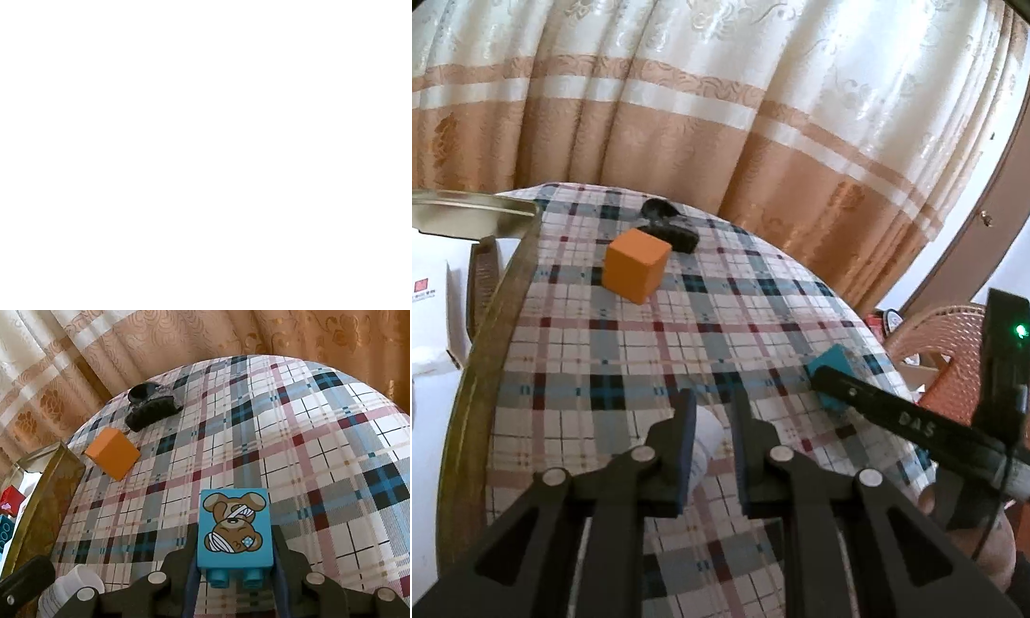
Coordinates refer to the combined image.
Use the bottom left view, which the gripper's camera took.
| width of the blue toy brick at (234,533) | 1.3 in |
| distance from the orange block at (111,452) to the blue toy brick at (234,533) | 6.7 in |
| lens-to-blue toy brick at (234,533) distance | 4.0 in |
